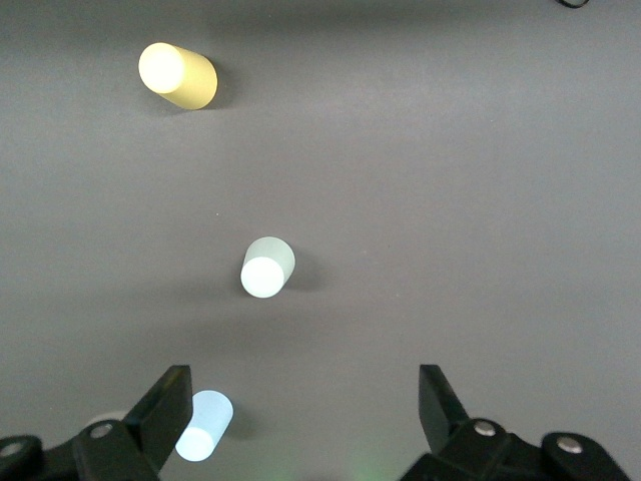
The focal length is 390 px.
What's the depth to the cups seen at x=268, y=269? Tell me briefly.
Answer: Looks like 491 millimetres.
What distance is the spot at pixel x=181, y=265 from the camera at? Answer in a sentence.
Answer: The depth is 593 millimetres.
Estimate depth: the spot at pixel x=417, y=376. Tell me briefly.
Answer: About 635 millimetres.
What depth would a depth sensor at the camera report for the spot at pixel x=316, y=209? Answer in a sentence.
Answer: That's 578 millimetres.
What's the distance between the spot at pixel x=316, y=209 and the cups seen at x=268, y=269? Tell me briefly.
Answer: Looks like 133 millimetres.
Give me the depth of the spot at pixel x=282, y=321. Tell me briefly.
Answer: 614 millimetres or so.
